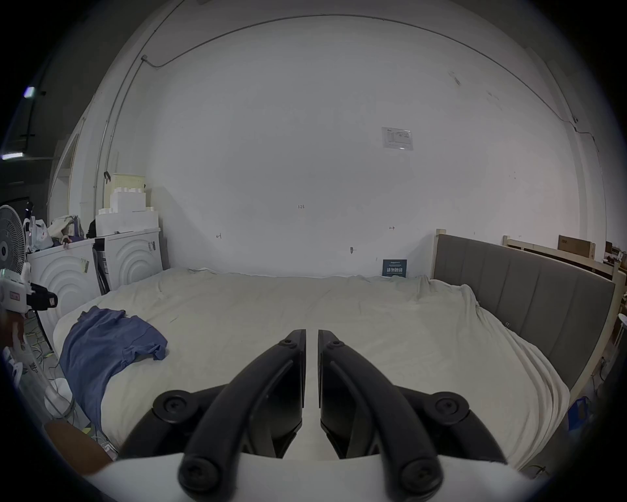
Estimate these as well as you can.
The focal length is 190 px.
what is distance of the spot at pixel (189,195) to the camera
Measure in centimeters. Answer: 126.3 centimeters
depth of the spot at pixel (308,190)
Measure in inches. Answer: 46.2 inches
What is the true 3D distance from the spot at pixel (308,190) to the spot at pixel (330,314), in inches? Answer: 31.8 inches
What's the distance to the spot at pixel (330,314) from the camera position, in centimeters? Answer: 69.9 centimeters
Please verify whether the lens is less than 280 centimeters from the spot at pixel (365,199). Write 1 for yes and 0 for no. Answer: 1
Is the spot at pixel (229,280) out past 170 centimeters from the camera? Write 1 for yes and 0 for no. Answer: 0
